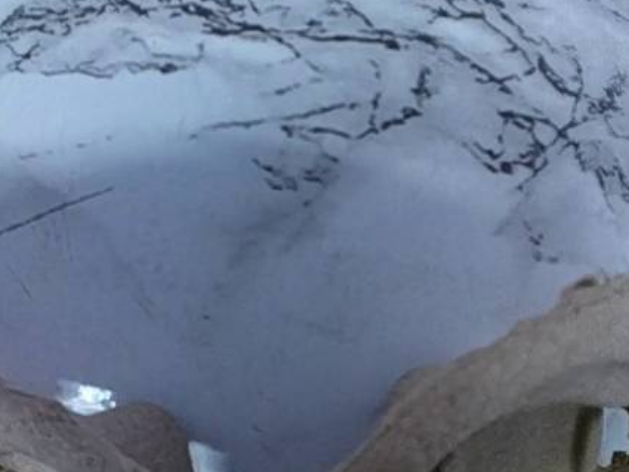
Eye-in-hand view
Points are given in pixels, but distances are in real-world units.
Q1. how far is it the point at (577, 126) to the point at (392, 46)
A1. 0.04 m

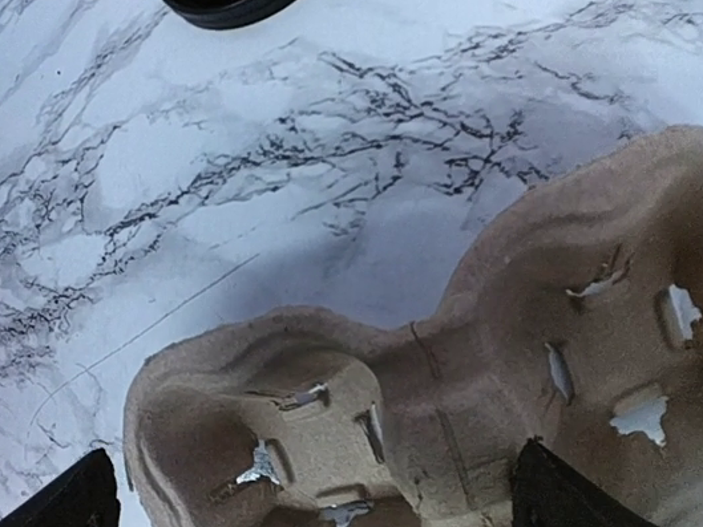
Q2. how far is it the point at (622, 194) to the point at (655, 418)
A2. 0.08 m

